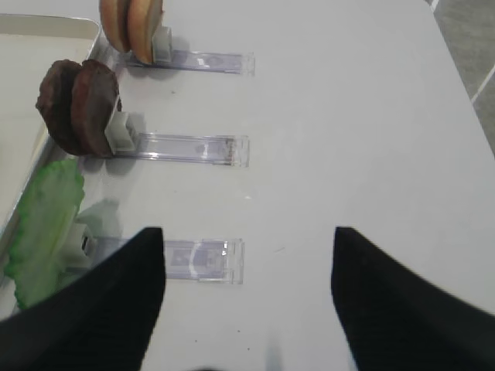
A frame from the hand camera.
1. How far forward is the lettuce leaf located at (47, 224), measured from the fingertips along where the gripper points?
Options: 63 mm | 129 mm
129 mm
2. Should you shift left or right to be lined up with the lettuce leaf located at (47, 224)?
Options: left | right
left
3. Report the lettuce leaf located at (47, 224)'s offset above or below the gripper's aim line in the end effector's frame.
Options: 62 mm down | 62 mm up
62 mm down
